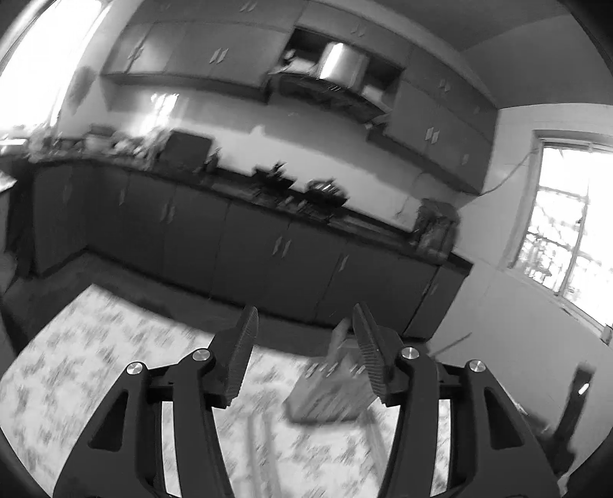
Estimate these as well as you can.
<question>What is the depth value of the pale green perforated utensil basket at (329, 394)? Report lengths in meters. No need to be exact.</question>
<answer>0.3</answer>
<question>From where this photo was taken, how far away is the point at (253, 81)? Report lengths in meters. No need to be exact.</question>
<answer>1.3</answer>
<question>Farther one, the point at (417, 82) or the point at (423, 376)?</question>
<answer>point at (417, 82)</answer>
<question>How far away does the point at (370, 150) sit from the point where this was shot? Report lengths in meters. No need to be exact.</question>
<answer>1.9</answer>
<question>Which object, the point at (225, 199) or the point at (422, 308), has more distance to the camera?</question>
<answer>point at (422, 308)</answer>
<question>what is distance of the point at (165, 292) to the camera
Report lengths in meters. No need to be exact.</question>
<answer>1.4</answer>
